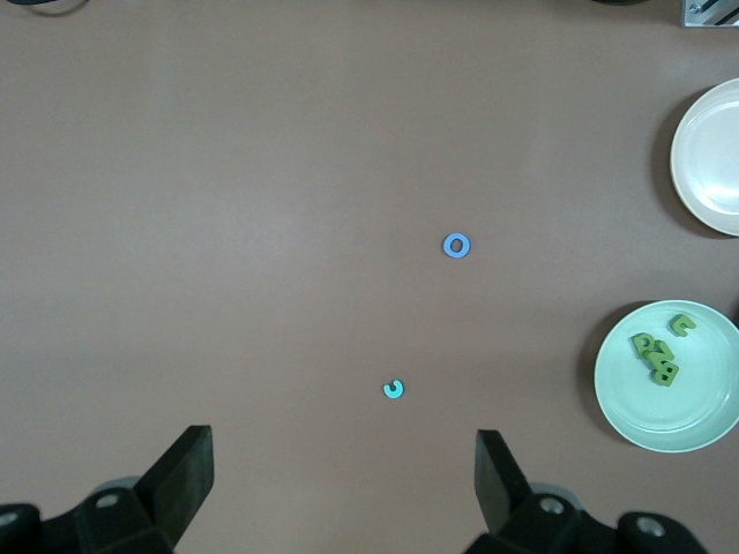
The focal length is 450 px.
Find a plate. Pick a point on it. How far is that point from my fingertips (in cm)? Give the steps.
Where the fingertips would meet: at (344, 451), depth ≈ 16.4 cm
Plate: at (684, 416), depth ≈ 58.9 cm
Forward = object depth - fingertip depth = 58.9 - 16.4 = 42.5 cm
Right of the fingertips ≈ 42.4 cm
Down from the fingertips ≈ 11.6 cm
Straight-line distance = √(forward² + right² + down²) = √(42.5² + 42.4² + 11.6²) = 61.1 cm
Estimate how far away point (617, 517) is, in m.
0.60
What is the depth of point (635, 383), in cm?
59.1
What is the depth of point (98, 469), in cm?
63.2
